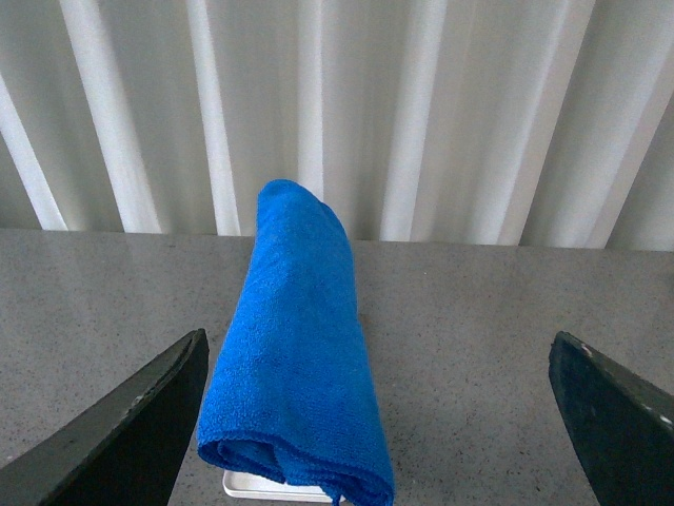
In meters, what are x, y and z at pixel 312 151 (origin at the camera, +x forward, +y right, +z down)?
(0.621, -0.036, -0.159)

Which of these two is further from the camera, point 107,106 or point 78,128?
point 78,128

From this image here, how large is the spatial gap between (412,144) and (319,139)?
0.134 metres

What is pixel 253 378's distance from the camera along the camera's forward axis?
0.247m

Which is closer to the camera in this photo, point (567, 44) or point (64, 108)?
point (567, 44)

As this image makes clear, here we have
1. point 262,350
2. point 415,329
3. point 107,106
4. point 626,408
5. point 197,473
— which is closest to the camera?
point 626,408

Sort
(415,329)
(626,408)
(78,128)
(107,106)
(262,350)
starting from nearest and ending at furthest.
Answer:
(626,408) → (262,350) → (415,329) → (107,106) → (78,128)

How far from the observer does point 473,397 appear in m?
0.431

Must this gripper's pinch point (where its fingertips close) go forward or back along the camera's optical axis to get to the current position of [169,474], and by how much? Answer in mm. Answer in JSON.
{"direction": "back", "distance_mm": 19}

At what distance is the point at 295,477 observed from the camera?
0.778 ft

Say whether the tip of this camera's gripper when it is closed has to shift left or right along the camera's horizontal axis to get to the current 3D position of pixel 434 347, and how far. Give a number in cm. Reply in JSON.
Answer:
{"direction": "right", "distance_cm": 10.6}

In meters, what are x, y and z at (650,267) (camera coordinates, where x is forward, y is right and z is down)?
(0.685, 0.516, 0.013)

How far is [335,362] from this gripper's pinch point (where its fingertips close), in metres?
0.194

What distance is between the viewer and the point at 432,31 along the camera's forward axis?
1.712 ft

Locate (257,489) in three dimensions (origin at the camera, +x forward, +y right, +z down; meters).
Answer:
(0.337, -0.064, 0.186)

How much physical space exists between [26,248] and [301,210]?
490mm

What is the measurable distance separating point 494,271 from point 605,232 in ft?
0.718

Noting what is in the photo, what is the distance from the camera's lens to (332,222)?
17.37 inches

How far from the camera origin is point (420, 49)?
54.0cm

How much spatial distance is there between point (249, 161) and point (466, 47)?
13.43 inches

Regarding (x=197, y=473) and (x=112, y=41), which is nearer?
(x=197, y=473)

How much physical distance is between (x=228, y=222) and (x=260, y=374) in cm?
47.7

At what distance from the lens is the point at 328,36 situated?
0.522 meters

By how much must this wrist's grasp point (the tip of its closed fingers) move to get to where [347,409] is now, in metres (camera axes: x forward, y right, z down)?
(0.158, -0.003, 0.071)

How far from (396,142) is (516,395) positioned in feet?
1.231

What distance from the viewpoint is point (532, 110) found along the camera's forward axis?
582 mm

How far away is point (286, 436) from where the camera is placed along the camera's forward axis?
8.71 inches
